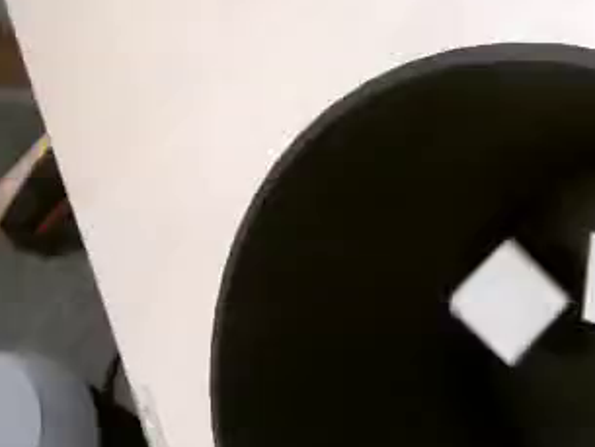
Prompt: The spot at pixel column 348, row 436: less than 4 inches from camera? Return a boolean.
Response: False

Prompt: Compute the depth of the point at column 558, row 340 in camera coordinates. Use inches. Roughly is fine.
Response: 8 inches.

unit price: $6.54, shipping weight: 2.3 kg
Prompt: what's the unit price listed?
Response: the unit price is $6.54.

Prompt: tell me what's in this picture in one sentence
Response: a blurry close view of a large dark item with pale angular patches on it, resting on a white surface, with a grey floor and some clutter off to the left.

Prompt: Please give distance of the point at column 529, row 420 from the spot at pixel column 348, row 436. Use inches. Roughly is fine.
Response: 2 inches.

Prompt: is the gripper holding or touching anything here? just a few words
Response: nothing that i can see

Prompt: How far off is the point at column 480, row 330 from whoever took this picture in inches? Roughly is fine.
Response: 8 inches.

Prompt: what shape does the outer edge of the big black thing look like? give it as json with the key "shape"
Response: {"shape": "round"}

